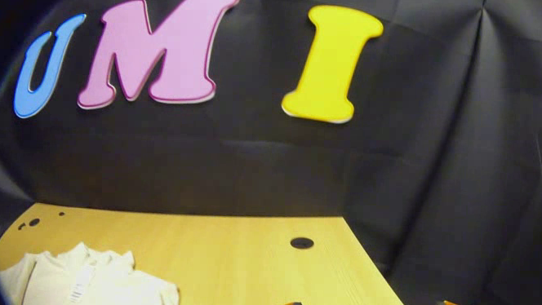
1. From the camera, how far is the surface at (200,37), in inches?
The camera is 21.0 inches from the surface at (200,37).
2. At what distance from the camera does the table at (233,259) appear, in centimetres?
Maybe 46.6 centimetres.
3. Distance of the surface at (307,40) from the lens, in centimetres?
Around 54.8 centimetres.
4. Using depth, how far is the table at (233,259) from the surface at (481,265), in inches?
Around 23.6 inches, point to point.
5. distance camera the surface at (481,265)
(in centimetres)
Around 43.4 centimetres.
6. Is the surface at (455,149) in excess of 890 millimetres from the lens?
nope
